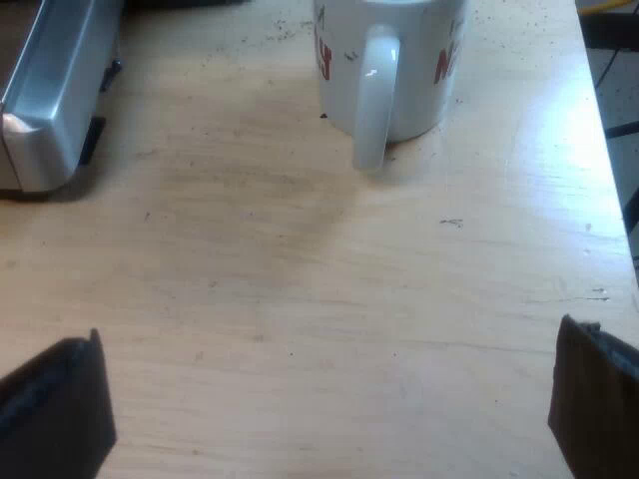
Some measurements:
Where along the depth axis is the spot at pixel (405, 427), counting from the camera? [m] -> 0.274
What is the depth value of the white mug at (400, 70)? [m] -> 0.309
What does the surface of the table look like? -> It is pale wood with faint grain and scattered small dark marks.
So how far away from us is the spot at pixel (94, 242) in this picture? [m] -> 0.328
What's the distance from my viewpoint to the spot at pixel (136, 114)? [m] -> 0.375
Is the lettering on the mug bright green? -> No, it's red.
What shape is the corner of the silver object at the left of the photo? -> The corner is rounded.
